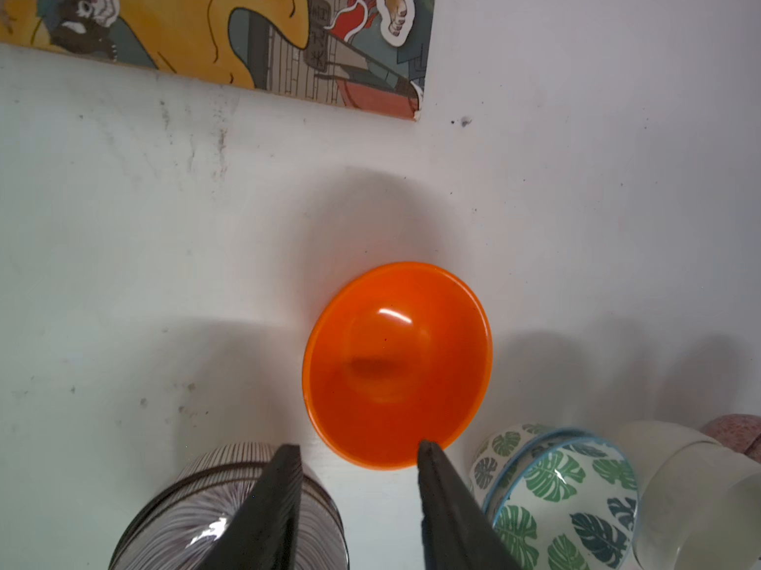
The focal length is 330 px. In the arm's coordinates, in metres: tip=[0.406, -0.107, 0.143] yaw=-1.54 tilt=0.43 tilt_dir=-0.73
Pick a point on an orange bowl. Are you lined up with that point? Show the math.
Orange bowl: at (397, 355)
Going straight down, the gripper lands at: (315, 353)
Gap right in the image ~ 0.065 m
Gap up in the image ~ -0.028 m
Image right, in the arm's axes = (cos(yaw), sin(yaw)) = (cos(-1.54), sin(-1.54)) = (0.031, -1.000)
Image up, in the arm's axes = (-sin(yaw), cos(yaw)) = (1.000, 0.031)
Move = gap right * image right + gap up * image up = 0.065 * (0.031, -1.000) + (-0.028) * (1.000, 0.031) = (-0.026, -0.066) m
Target = tip + move = (0.406, -0.107) + (-0.026, -0.066) = (0.380, -0.173) m
Distance to move = sqrt((-0.026)**2 + (-0.066)**2) = 0.071 m
Lined up (within 0.02 m)? 0.071 >= 0.02, so no
